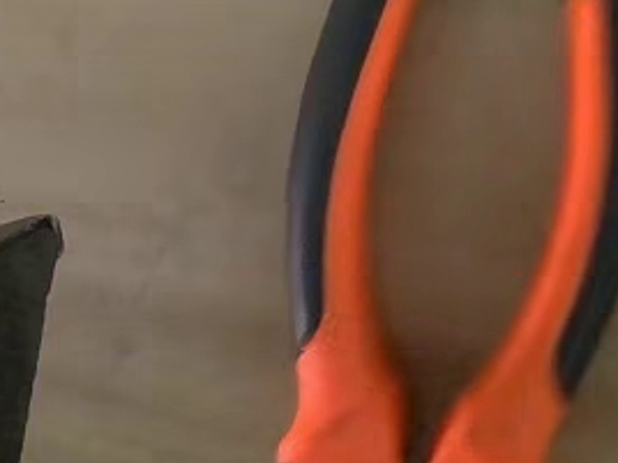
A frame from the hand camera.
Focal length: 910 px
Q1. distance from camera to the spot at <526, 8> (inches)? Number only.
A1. 6.2

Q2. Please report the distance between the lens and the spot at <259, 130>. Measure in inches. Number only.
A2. 6.5

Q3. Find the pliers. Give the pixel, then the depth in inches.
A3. <490, 448>, 5.7 in

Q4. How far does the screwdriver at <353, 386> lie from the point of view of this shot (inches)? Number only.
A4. Not in this picture

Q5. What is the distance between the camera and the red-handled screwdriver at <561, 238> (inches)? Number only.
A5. No red-handled screwdriver in this image

